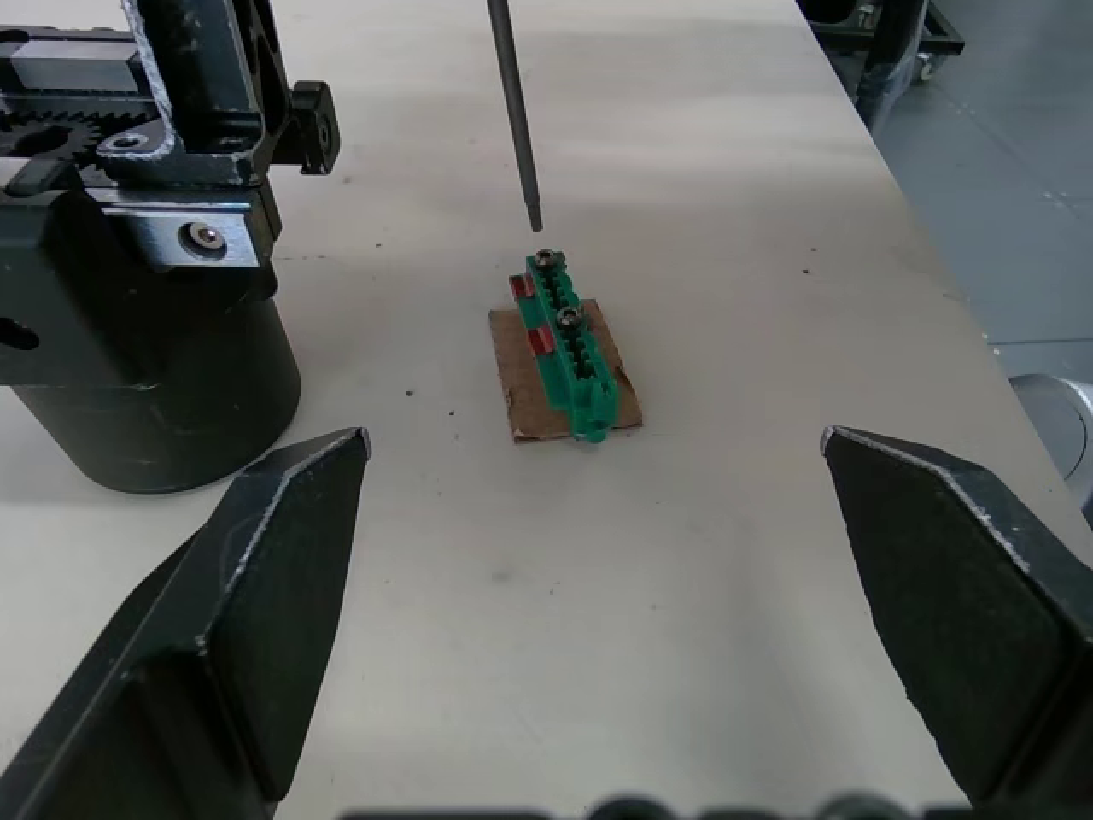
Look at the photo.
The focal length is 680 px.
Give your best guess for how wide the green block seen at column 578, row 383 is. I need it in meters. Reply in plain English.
To grasp the green block seen at column 578, row 383, the gripper must open about 0.013 m.
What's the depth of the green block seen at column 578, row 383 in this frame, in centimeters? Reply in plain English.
The z-distance from the camera to the green block seen at column 578, row 383 is 13.1 cm.
